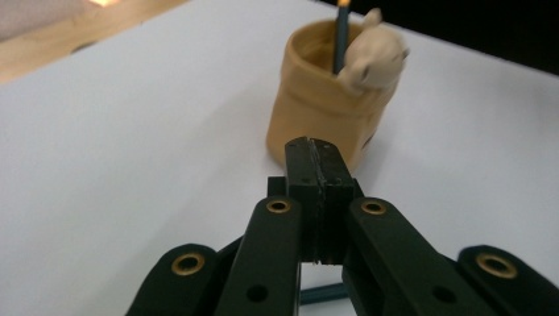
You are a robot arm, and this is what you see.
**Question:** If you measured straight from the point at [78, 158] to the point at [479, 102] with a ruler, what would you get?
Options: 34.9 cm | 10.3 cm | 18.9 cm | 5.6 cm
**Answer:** 34.9 cm

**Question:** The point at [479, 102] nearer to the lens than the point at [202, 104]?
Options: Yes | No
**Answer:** No

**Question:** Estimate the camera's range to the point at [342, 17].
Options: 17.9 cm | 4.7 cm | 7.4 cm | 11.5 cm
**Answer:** 17.9 cm

